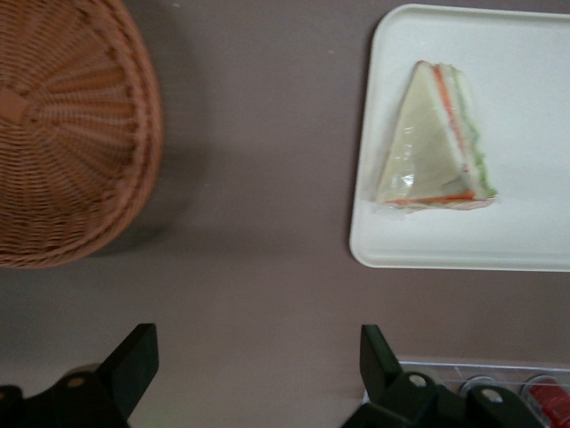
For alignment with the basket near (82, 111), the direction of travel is left.
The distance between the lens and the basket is 32.4 cm.
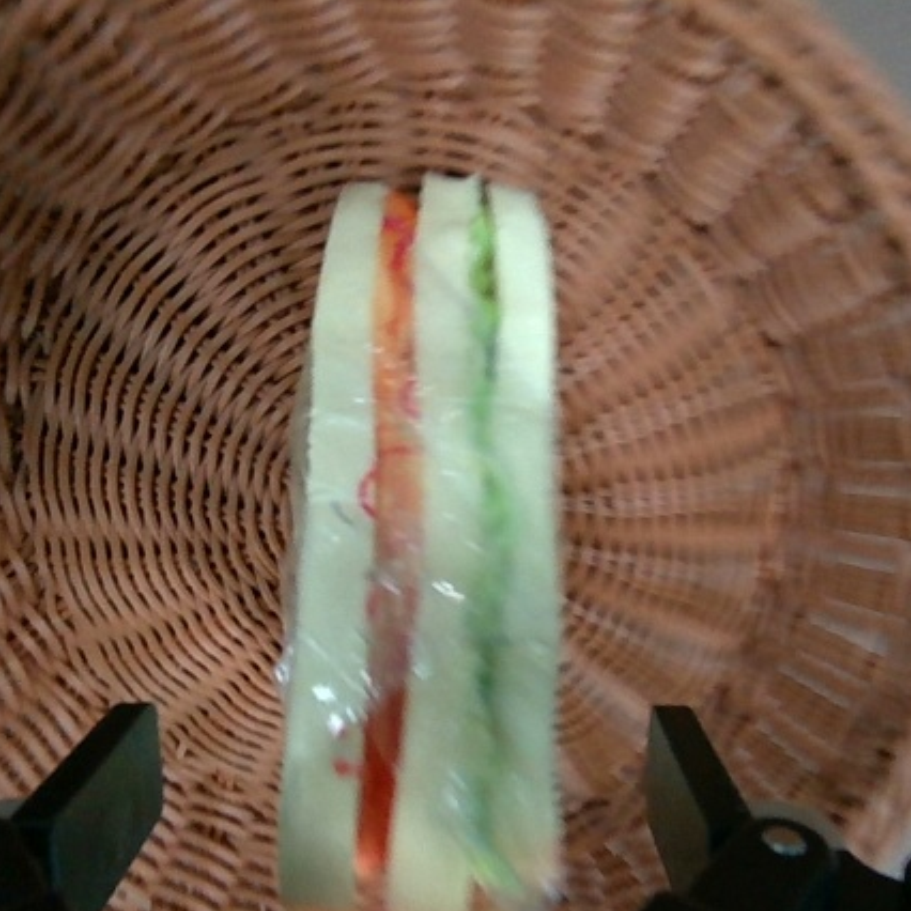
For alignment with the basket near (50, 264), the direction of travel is left.
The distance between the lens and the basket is 21.6 cm.
